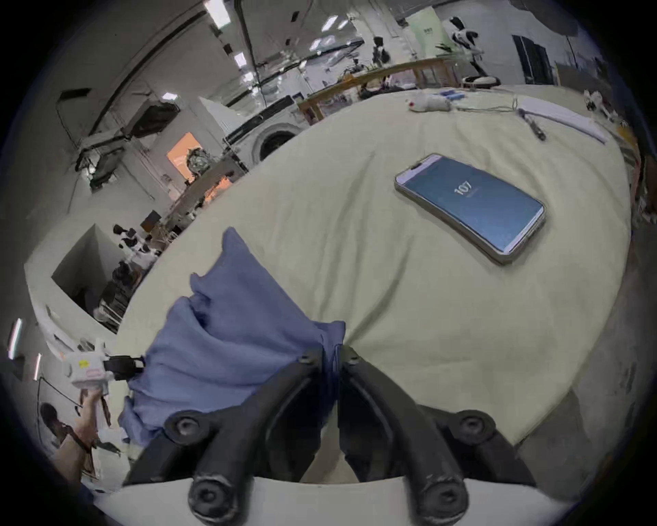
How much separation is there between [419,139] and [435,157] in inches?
3.35

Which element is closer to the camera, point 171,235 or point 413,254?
point 413,254

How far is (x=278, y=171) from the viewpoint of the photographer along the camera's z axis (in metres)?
0.51

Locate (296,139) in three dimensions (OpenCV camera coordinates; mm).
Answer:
(-151, -578, 786)

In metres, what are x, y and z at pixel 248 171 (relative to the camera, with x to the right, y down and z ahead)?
(-0.629, -0.722, 1.336)

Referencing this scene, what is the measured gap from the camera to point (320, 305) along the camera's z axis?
0.16m

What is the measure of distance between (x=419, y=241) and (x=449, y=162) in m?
0.11

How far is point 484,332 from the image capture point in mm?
87

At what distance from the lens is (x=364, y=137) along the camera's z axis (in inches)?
13.76

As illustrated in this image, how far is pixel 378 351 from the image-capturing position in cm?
11.5

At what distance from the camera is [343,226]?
7.99 inches

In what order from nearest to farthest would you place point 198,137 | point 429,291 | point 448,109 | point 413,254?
point 429,291
point 413,254
point 448,109
point 198,137

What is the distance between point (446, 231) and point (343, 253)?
9.3 centimetres

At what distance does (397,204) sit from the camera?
18.4 cm

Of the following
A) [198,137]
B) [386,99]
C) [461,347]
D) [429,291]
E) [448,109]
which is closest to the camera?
[461,347]

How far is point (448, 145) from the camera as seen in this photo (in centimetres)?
19.7

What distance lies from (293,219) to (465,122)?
334 millimetres

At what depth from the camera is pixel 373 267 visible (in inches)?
6.09

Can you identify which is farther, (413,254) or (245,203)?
(245,203)

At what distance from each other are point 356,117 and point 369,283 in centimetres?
64.6

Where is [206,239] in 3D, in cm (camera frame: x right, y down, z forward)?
(-33.8, -6.5, 46.8)

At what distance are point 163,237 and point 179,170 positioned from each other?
287.9 centimetres

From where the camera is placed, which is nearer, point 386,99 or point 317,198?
point 317,198
